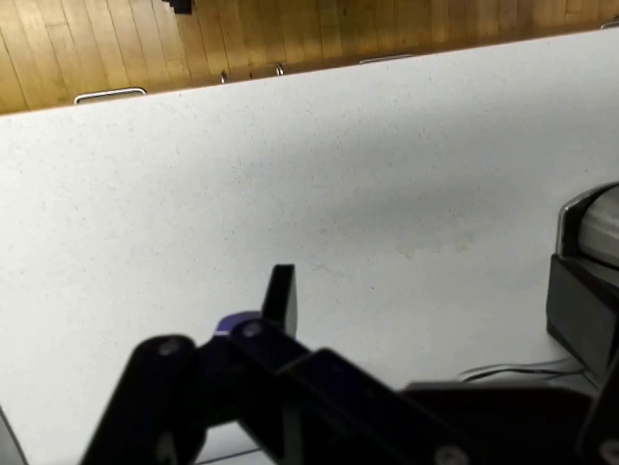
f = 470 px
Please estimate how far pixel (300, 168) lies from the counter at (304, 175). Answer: The vector from pixel (300, 168) to the counter at (304, 175) has a length of 12 mm.
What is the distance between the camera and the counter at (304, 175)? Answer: The counter at (304, 175) is at a depth of 685 mm.
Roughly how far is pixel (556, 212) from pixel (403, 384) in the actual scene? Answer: The straight-line distance between pixel (556, 212) and pixel (403, 384) is 406 mm.
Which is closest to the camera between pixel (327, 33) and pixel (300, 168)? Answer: Of pixel (327, 33) and pixel (300, 168), the lower depth value goes to pixel (300, 168).
